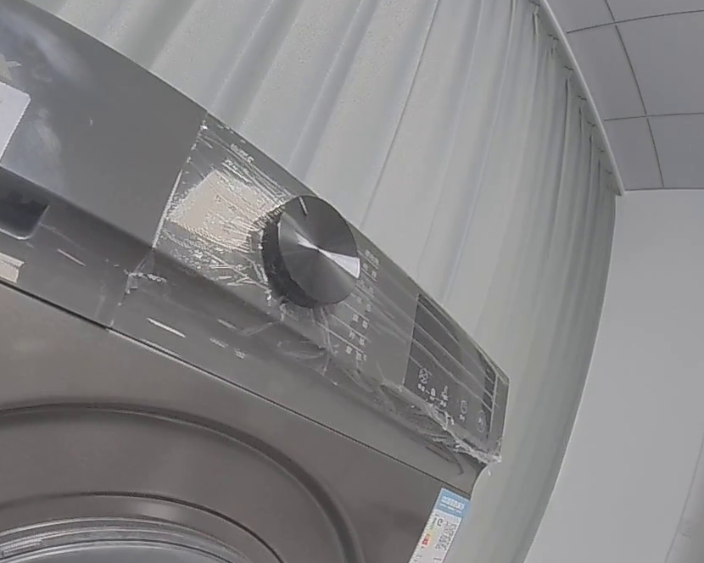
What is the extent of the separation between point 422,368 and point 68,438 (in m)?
0.247

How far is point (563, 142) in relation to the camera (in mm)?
2225

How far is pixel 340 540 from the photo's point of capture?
0.931ft

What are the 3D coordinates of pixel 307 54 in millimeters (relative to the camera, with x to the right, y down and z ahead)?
(-78, -532, 1025)

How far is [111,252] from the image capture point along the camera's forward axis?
17.3 centimetres

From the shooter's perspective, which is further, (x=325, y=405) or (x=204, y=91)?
(x=204, y=91)

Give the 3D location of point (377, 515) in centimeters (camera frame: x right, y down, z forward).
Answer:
(2.6, 17.2, 30.6)

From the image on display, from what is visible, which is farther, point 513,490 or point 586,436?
point 586,436

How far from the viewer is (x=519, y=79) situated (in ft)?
6.156

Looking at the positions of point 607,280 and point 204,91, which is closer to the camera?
point 204,91

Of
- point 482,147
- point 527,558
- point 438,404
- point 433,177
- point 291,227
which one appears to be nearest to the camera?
point 291,227

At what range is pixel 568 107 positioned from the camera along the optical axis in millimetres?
2348

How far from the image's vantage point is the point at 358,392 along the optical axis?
0.923 feet

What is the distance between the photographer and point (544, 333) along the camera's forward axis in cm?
194.3

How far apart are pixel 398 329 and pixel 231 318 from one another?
13.4 cm

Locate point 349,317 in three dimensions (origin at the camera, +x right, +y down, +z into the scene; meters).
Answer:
(-0.002, 0.021, 0.273)

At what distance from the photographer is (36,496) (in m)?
0.150

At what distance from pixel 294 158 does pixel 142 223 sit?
82.5 cm

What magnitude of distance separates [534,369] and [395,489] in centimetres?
173.0

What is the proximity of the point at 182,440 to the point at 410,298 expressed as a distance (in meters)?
0.193

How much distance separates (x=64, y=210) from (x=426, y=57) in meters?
1.420

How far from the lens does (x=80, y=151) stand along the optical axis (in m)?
0.164

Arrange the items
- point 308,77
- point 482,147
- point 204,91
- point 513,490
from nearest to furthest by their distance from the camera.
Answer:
point 204,91
point 308,77
point 482,147
point 513,490
